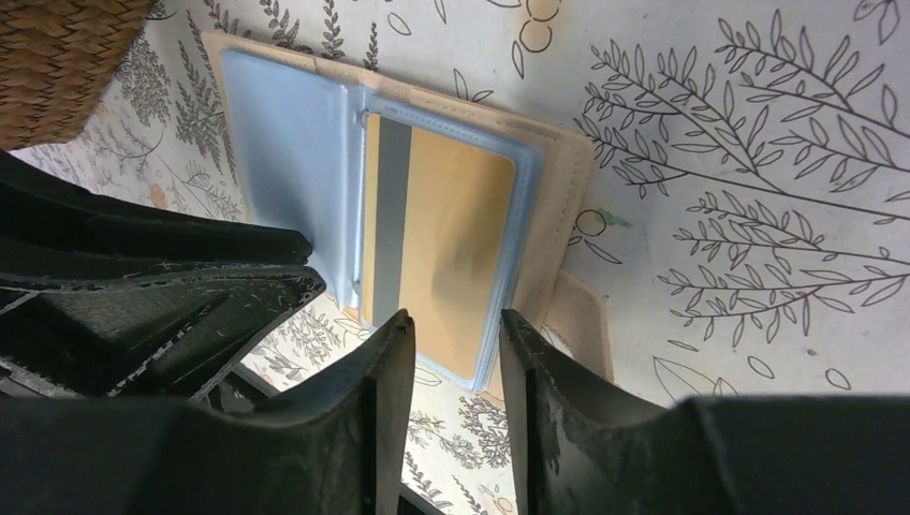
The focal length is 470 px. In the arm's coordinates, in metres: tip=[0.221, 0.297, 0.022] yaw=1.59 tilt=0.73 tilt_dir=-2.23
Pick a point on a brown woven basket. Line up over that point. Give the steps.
Brown woven basket: at (64, 37)
Where the gripper would land: (475, 305)
Offset right in the image ≈ -0.198 m
Offset up in the image ≈ 0.086 m
Image right, in the arm's axes = (cos(yaw), sin(yaw)) = (cos(1.59), sin(1.59)) = (-0.019, 1.000)
Image up, in the arm's axes = (-sin(yaw), cos(yaw)) = (-1.000, -0.019)
Move = offset right · image right + offset up · image up = -0.198 · (-0.019, 1.000) + 0.086 · (-1.000, -0.019) = (-0.082, -0.200) m
New position = tip + move = (0.221, 0.297) + (-0.082, -0.200) = (0.139, 0.097) m
Distance to move = √((-0.082)² + (-0.200)²) = 0.216 m
Lined up to begin with (within 0.02 m)? 0.216 ≥ 0.02, so no
